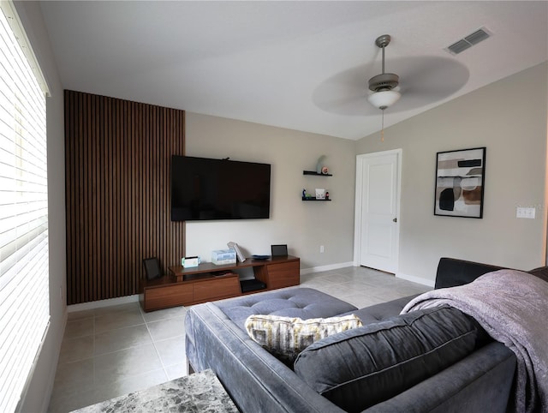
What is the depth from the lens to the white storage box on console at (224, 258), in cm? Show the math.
Edges: (211, 258), (236, 256)
Actual span across the view ≈ 32.6 cm
Span in the image = sqrt((236 - 211)^2 + (258 - 256)^2) = 25 px
Focal length ≈ 290 px
Depth = focal length * actual span / span in the image = 290 * 32.6 / 25 = 378.2 cm
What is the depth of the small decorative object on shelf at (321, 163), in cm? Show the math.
Edges: (322, 155), (317, 173)
Actual span across the view ≈ 30.7 cm
Span in the image = sqrt((322 - 317)^2 + (173 - 155)^2) = 19 px
Depth = focal length * actual span / span in the image = 290 * 30.7 / 19 = 468.6 cm
